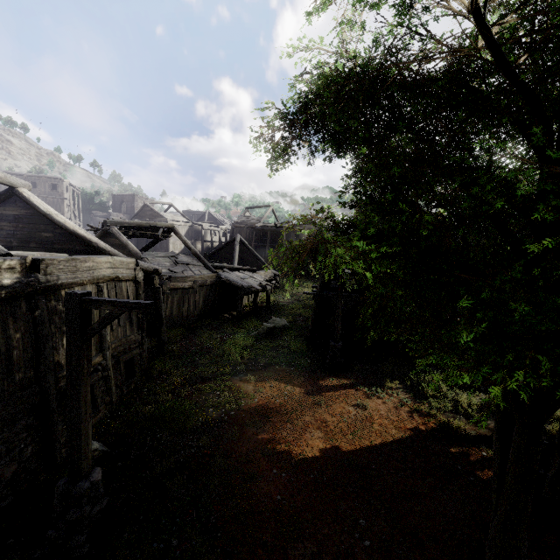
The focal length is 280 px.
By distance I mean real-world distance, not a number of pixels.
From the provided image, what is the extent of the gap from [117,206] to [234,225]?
32.3 meters

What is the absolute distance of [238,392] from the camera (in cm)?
1091

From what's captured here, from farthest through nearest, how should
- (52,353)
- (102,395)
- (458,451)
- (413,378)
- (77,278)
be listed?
(413,378) > (102,395) > (458,451) > (77,278) > (52,353)

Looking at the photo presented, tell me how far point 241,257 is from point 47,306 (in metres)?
23.6

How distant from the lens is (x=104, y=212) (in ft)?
195

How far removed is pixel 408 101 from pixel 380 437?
9091 millimetres

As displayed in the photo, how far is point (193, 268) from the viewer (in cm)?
1939

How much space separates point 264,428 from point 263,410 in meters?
0.91

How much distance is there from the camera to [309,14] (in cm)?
335

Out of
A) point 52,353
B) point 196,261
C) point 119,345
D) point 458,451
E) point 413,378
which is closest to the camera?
point 52,353

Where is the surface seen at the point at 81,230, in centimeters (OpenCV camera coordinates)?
(-759, -189, 1072)

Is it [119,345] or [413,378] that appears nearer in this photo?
[119,345]

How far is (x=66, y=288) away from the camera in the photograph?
7.36 metres

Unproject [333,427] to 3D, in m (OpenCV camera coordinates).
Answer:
(1.77, 4.85, 9.21)

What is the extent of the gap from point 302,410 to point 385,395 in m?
3.58

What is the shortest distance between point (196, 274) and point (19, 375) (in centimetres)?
1299

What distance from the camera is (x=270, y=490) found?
6766mm

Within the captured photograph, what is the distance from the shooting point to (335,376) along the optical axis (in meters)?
12.6

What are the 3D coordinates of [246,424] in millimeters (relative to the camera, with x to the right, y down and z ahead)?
(-1078, 4634, 8961)

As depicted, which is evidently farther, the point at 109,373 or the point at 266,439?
the point at 109,373

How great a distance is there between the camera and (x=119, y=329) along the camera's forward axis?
9.91m

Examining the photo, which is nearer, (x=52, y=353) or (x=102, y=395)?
(x=52, y=353)

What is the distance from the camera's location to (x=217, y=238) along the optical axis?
53.4 metres
